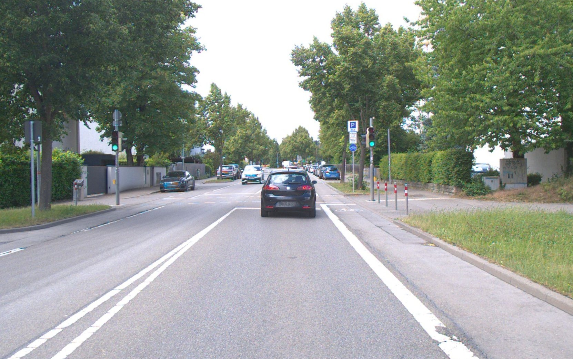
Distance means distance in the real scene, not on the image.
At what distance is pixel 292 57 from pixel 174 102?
12.0 meters

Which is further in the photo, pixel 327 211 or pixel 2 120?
pixel 327 211

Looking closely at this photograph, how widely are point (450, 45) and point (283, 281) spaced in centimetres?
1906

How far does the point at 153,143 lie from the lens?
42710mm

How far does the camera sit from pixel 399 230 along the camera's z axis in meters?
13.7

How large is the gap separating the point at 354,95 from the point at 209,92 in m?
30.8

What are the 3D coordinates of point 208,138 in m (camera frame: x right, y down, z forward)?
(-8.40, -4.24, 60.29)

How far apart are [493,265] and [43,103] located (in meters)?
15.3

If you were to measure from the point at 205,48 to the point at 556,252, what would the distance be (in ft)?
128

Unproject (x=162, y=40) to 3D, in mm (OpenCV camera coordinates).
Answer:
(-4308, -4564, 19241)

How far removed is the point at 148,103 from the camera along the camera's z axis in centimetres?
4336

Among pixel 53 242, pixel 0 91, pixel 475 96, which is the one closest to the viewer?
pixel 53 242

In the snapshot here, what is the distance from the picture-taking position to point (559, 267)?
7.51m

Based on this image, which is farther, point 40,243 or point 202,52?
point 202,52

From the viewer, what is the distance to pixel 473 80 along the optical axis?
78.5 feet

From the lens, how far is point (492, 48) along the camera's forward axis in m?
22.2

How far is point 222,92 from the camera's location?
62201 mm

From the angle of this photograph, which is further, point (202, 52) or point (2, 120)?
point (202, 52)

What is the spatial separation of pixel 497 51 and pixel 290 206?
13304mm

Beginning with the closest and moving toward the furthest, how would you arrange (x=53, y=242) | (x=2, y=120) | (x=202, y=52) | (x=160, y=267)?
(x=160, y=267) < (x=53, y=242) < (x=2, y=120) < (x=202, y=52)

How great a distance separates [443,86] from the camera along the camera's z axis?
24013 millimetres

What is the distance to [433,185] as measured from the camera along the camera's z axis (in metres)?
30.0

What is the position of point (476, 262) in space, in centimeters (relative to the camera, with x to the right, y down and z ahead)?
(307, 127, 898)
